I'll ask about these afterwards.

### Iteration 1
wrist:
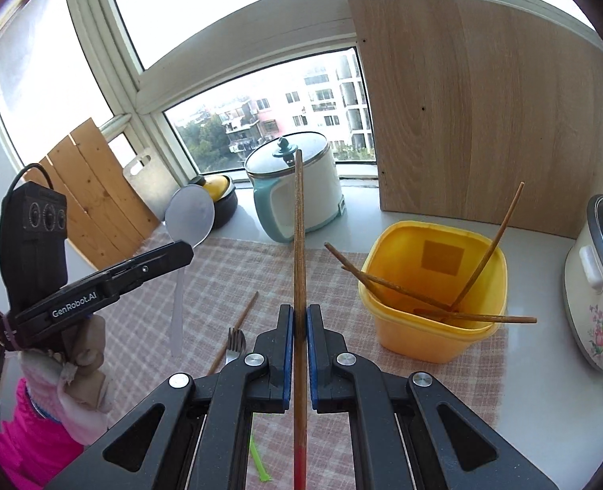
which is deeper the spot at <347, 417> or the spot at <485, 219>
The spot at <485, 219>


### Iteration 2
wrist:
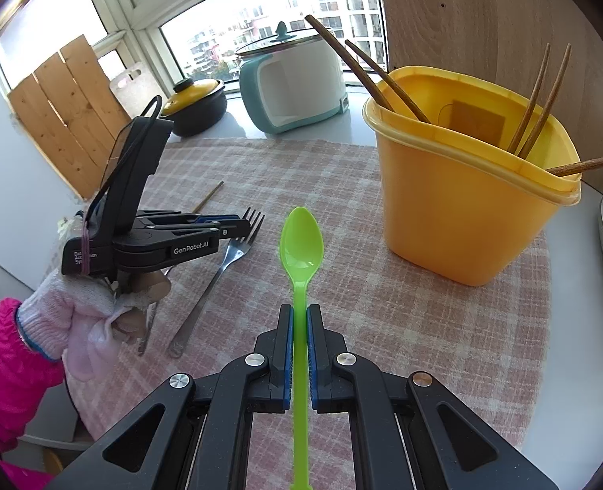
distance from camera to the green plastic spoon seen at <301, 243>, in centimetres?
13.7 centimetres

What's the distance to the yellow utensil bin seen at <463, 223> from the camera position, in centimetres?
12.5 centimetres

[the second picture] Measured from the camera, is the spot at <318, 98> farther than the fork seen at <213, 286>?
Yes


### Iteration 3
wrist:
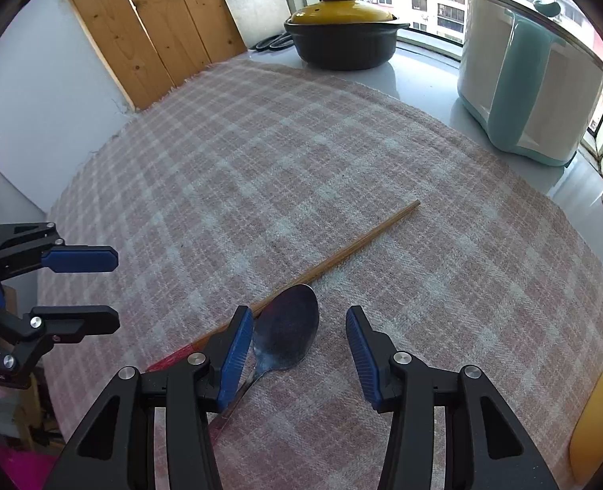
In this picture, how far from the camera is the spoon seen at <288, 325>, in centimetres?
12.0 centimetres

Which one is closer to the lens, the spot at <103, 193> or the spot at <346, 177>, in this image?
The spot at <346, 177>

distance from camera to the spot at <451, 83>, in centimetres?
23.4 centimetres

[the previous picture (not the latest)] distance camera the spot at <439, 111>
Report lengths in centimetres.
16.4 centimetres

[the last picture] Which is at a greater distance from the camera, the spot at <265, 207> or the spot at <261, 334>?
The spot at <265, 207>

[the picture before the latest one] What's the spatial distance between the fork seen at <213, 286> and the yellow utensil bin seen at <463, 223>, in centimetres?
23.4 centimetres

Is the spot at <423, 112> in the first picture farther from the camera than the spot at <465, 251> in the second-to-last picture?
Yes

